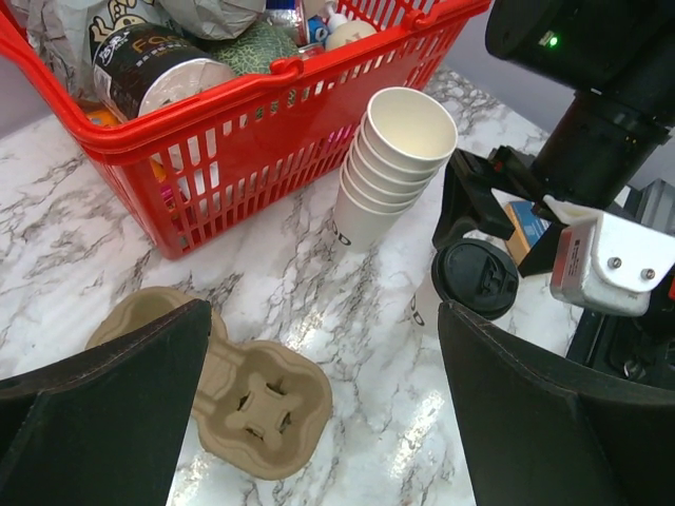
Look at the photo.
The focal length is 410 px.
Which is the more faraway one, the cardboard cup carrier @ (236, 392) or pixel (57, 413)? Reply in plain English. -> The cardboard cup carrier @ (236, 392).
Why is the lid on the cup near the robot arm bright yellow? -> The lid on that cup is actually black, not yellow.
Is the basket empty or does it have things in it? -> full of items
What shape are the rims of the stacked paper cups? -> round
